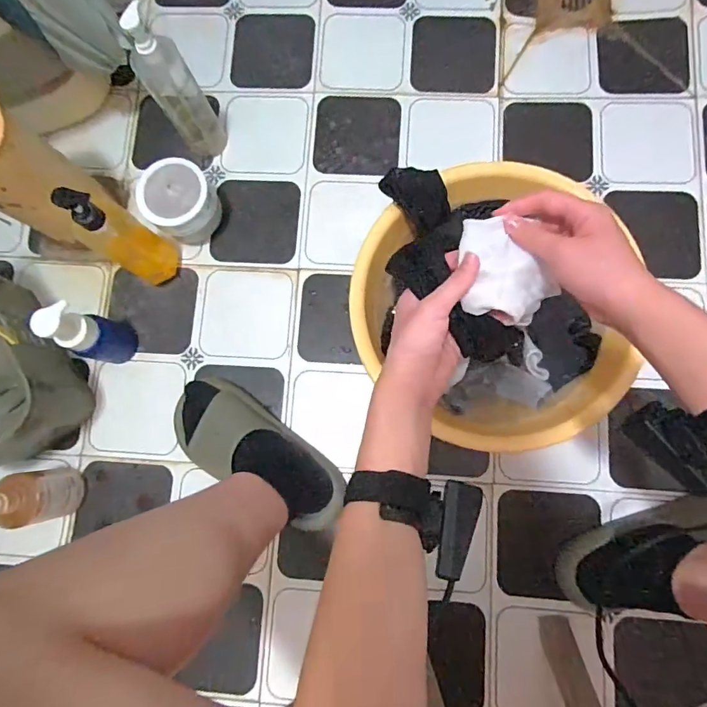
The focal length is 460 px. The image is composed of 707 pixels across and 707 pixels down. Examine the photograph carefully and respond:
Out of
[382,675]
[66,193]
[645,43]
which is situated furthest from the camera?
[645,43]

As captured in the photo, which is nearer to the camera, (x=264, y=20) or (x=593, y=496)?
(x=593, y=496)

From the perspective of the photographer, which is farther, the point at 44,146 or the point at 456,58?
the point at 456,58

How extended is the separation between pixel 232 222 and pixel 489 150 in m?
0.420

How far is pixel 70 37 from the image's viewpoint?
59.8 centimetres

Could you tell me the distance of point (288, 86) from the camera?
2.543ft

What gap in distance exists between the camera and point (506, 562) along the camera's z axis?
0.615 metres

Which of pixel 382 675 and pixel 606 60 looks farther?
pixel 606 60

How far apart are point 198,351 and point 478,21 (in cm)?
70.4

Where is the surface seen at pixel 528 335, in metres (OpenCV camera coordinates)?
(0.228, -0.024, 0.591)

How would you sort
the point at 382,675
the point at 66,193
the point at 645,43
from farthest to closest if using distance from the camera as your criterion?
the point at 645,43, the point at 66,193, the point at 382,675

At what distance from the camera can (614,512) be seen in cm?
60.9

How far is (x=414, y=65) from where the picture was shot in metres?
0.746

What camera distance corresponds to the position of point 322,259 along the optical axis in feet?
2.330

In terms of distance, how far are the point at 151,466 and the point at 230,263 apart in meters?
0.320

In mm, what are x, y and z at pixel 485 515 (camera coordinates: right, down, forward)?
(181, 222, 632)

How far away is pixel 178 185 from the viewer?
0.648 m

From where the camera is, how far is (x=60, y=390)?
2.194 feet

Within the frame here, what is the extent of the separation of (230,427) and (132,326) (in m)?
0.261

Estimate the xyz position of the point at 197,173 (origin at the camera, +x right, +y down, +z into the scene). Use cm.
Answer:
(-21.6, -24.9, 63.9)

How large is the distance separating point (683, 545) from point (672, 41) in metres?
0.754

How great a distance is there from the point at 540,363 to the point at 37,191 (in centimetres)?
67.6

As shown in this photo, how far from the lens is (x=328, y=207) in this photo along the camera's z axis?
0.718m
